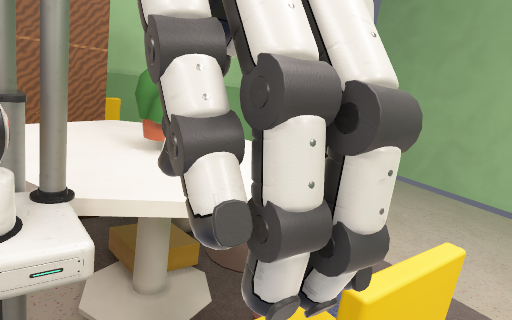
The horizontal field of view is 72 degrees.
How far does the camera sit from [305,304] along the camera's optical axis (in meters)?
0.125

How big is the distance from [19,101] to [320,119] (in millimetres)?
844

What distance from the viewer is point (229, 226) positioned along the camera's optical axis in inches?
3.55

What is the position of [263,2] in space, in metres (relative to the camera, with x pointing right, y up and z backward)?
(0.002, 0.044, -0.099)

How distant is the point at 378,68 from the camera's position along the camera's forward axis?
0.105 metres

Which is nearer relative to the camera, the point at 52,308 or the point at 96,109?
the point at 52,308

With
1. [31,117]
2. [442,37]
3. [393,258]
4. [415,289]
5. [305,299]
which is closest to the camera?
[305,299]

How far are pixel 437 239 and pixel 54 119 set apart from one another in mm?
3076

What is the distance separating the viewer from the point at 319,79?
96 mm

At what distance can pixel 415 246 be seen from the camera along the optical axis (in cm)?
276.9

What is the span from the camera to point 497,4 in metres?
4.136

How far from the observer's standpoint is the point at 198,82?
0.096m

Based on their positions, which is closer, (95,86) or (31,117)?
(31,117)

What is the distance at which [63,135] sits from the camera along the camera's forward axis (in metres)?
0.755

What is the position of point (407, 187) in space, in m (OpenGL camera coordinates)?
(1.963, -0.356, -4.545)

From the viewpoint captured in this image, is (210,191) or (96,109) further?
(96,109)

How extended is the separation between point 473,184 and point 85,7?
4569 millimetres

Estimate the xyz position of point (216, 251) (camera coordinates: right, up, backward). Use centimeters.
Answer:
(-24.5, -56.7, -217.5)

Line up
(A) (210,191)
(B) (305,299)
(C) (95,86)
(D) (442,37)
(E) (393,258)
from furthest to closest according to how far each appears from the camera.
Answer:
(D) (442,37)
(E) (393,258)
(C) (95,86)
(B) (305,299)
(A) (210,191)

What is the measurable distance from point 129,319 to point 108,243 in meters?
0.711

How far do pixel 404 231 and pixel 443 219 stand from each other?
29.60 inches

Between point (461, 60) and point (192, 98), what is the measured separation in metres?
5.245

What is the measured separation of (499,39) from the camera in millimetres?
4133
